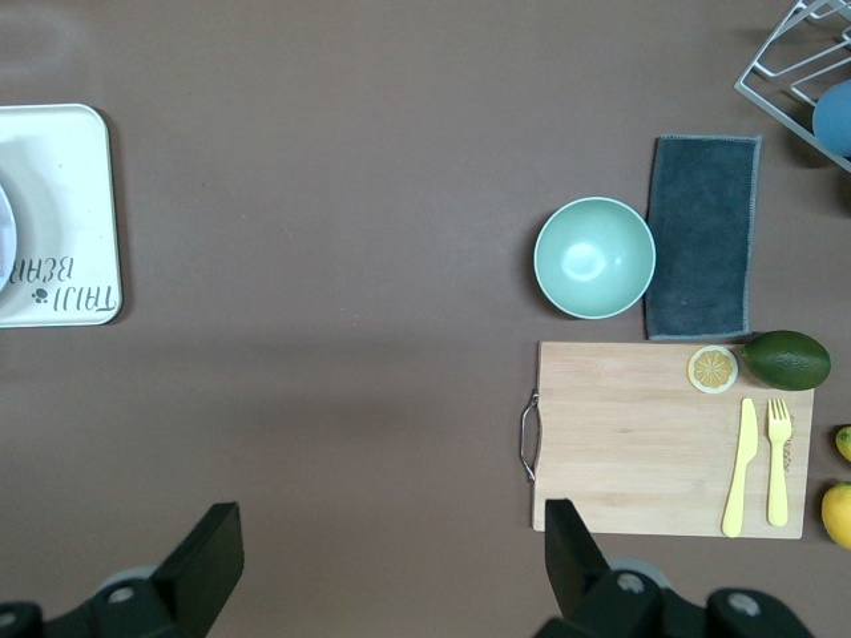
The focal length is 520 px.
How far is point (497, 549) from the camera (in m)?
0.65
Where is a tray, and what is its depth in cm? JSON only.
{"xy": [55, 145], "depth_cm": 61.9}
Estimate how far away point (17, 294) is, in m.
0.64
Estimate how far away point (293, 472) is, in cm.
64.7
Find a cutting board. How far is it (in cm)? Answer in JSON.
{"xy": [636, 445], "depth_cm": 62.1}
